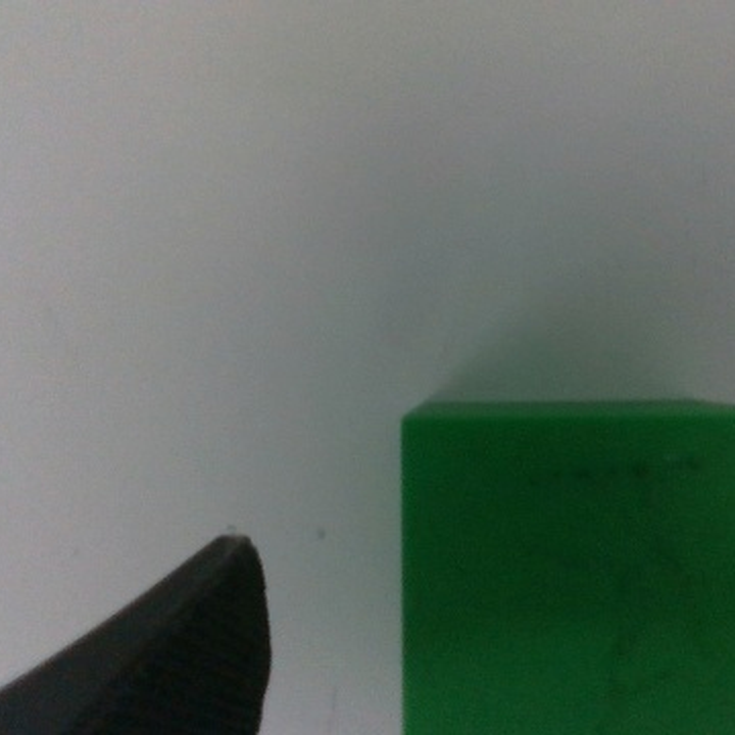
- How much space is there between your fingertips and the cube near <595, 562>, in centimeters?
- 0.9 cm
